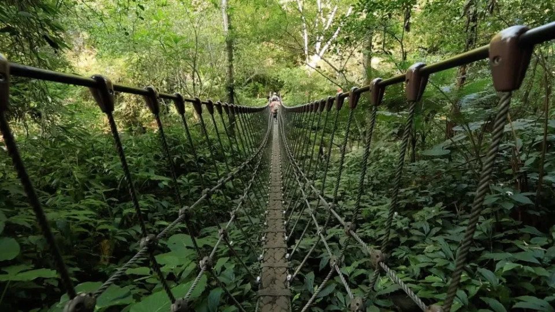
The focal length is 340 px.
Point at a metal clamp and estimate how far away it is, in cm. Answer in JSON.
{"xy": [509, 59], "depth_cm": 54.6}
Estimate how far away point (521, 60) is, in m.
0.54
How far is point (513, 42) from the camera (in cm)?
54.2
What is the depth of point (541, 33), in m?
0.51
